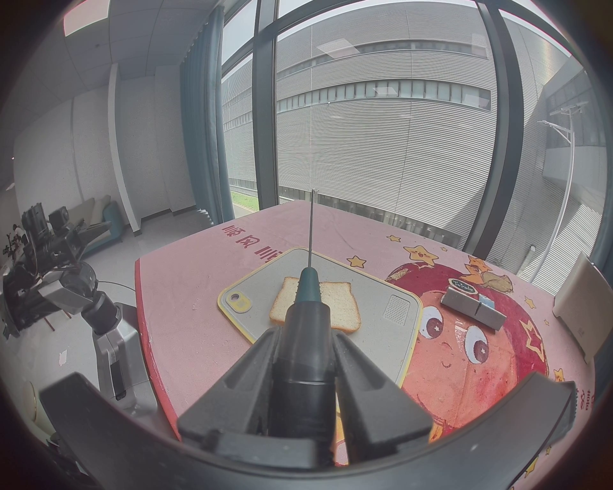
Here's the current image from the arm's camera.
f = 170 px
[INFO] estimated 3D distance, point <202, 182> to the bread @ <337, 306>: 2.28 meters
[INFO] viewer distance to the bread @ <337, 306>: 0.20 meters
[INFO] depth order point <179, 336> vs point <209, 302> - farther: Point <209, 302>
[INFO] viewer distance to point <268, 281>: 0.26 meters
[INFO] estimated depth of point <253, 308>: 0.21 meters
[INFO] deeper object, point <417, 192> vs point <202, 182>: Point <202, 182>
